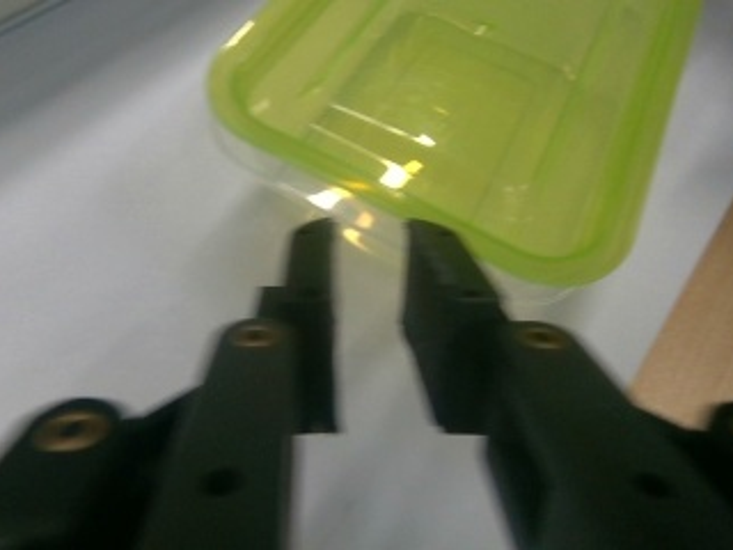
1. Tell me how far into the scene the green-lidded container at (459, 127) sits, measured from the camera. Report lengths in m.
0.192
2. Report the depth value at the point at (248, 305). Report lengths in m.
0.151
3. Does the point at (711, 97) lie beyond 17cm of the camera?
yes
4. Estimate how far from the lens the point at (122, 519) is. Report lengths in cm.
5.9
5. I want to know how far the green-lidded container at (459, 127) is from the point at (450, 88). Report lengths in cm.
2.0
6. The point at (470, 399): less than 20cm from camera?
yes
